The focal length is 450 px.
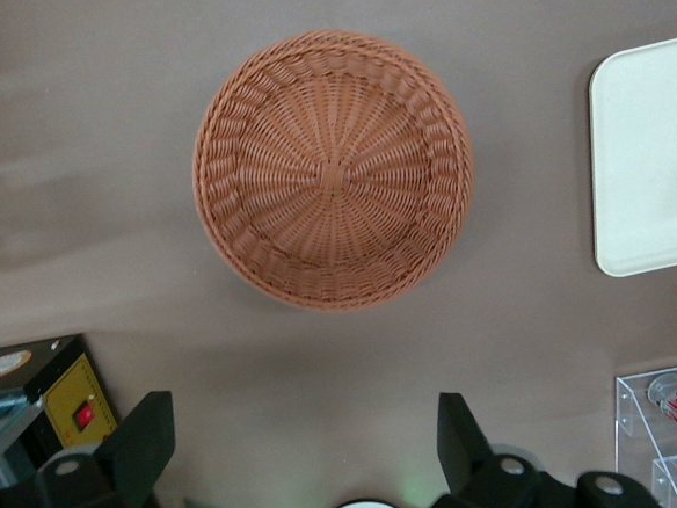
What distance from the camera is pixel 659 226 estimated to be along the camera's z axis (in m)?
0.548

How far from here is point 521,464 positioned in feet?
0.336

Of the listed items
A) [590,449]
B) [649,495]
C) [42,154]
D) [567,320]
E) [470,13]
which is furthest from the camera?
[590,449]

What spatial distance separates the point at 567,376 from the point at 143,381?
23.13 inches

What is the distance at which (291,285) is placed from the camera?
20.63 inches

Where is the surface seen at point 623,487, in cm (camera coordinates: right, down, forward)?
(5.9, 4.9, 9.2)

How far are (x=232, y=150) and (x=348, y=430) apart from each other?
421 millimetres

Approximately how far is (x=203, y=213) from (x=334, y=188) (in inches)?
5.83

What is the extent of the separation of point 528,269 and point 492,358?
0.134 metres

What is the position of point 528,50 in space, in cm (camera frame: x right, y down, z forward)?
(20.5, -22.0, 48.1)

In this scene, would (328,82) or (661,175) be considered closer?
(328,82)

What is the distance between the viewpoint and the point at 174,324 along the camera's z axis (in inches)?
23.13

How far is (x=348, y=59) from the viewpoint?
44.6cm

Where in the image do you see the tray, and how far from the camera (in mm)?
[653,155], 519 mm

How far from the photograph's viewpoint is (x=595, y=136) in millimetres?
509

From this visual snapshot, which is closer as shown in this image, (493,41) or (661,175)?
(493,41)

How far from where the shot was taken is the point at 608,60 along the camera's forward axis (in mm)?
481

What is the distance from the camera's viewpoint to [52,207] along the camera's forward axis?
53.4 cm
